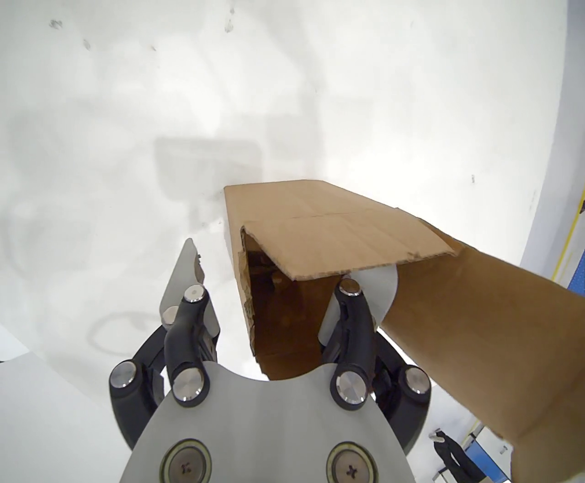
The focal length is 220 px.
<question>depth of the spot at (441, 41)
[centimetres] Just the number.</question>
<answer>15.6</answer>
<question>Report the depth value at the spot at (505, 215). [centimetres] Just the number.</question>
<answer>26.1</answer>
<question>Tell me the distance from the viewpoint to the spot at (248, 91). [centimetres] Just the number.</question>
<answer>14.0</answer>
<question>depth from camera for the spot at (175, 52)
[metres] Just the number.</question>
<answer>0.123</answer>
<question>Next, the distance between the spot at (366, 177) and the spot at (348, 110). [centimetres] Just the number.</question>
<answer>5.5</answer>
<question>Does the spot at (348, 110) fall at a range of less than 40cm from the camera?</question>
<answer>Yes.</answer>
